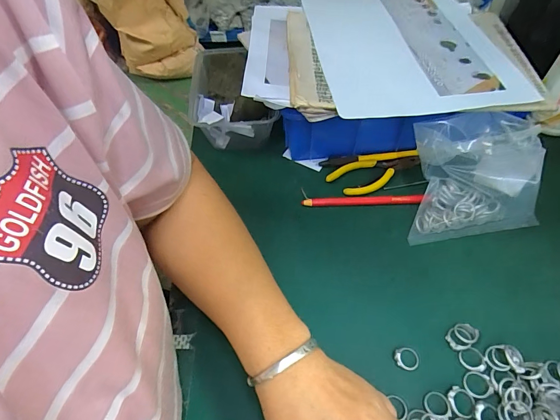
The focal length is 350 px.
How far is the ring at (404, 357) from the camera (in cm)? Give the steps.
Opposite edges: (393, 358), (419, 358)
Real size: about 2.3 cm
Apparent size = 419 - 393 = 26 px
Depth = focal length * real size / apparent size = 350 * 2.3 / 26 = 31.0 cm
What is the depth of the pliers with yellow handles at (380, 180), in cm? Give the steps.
Opposite edges: (330, 173), (418, 164)
Real size: about 10.7 cm
Apparent size = sqrt((418 - 330)^2 + (173 - 164)^2) = 88 px
Depth = focal length * real size / apparent size = 350 * 10.7 / 88 = 42.6 cm
